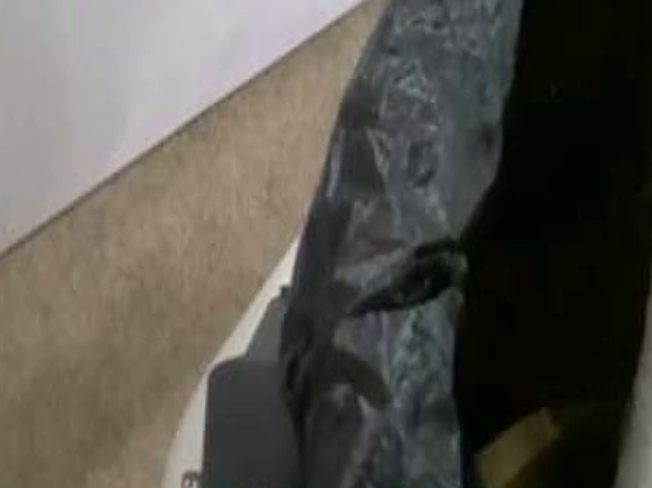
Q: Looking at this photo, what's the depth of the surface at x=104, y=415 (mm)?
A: 437
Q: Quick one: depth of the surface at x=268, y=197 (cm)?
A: 57.1
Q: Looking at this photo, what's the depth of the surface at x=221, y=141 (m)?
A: 0.568
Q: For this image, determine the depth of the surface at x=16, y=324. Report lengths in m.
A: 0.429
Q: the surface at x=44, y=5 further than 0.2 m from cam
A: Yes
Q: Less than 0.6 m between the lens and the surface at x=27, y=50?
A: Yes
